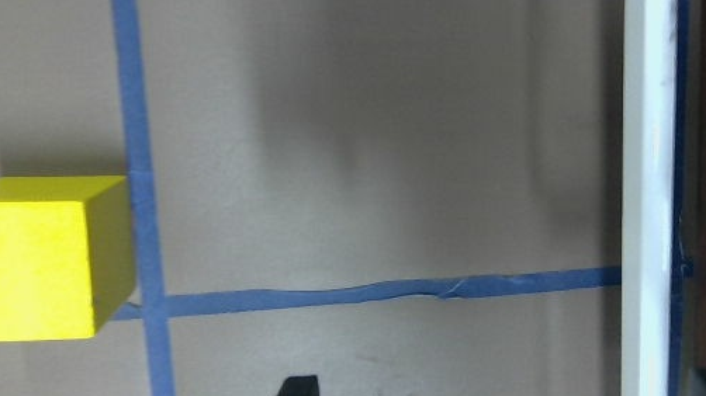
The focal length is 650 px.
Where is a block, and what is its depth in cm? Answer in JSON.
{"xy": [66, 268], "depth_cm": 23.0}
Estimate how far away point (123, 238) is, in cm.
26.7
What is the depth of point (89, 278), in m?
0.232
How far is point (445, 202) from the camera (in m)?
0.299
